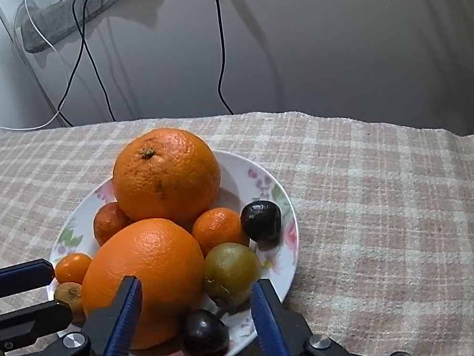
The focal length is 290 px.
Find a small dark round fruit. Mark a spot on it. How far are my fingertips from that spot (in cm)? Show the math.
Where the fingertips would meet: pixel (196, 292), depth ~ 12.9 cm
Small dark round fruit: pixel (261, 216), depth ~ 16.4 cm
Forward = object depth - fingertip depth = 16.4 - 12.9 = 3.5 cm
Right of the fingertips ~ 3.7 cm
Down from the fingertips ~ -3.3 cm
Distance = sqrt(forward**2 + right**2 + down**2) = sqrt(3.5**2 + 3.7**2 + (-3.3)**2) = 6.1 cm
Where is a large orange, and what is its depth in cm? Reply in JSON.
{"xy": [155, 251], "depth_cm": 14.3}
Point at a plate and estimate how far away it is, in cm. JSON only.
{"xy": [245, 182], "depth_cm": 20.8}
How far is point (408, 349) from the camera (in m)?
0.12
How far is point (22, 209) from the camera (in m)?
0.32
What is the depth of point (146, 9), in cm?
37.7
